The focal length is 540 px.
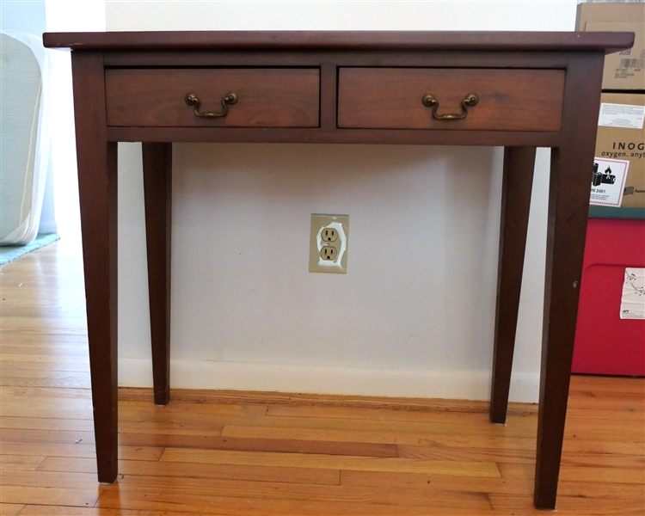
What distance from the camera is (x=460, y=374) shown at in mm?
1247

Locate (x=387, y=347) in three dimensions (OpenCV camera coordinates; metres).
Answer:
(0.15, 0.21, 1.26)

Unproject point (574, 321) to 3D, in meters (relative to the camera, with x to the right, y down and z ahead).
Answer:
(0.38, 0.10, 0.83)

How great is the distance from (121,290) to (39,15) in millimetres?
2360

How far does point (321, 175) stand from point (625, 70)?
0.76 m

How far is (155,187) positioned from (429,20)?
2.16ft

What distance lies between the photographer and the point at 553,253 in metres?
0.81

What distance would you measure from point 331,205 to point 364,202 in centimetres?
7

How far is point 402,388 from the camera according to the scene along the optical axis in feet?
4.13

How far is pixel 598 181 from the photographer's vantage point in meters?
1.32

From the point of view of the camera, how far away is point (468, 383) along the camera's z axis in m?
1.25

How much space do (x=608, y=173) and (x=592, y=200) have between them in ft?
0.25

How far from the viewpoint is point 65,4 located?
9.34 ft

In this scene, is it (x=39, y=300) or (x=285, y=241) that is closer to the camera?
(x=285, y=241)

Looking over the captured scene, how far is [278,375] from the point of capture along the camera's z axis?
1.27 m

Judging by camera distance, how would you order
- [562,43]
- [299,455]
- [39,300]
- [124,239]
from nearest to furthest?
[562,43]
[299,455]
[124,239]
[39,300]

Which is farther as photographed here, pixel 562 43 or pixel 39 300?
pixel 39 300

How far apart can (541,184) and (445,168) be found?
0.20 m

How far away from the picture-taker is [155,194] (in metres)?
1.13

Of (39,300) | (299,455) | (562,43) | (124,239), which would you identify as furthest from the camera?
(39,300)

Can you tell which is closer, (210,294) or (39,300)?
(210,294)

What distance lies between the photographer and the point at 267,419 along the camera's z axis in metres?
1.17

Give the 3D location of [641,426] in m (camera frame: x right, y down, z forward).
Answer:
(0.68, 0.36, 1.16)
